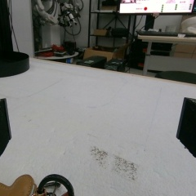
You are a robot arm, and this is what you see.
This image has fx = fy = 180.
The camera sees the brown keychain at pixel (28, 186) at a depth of 13.8 cm.
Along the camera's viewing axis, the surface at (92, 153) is 19.0 cm out.
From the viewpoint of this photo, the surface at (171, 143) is 21.9 cm away.
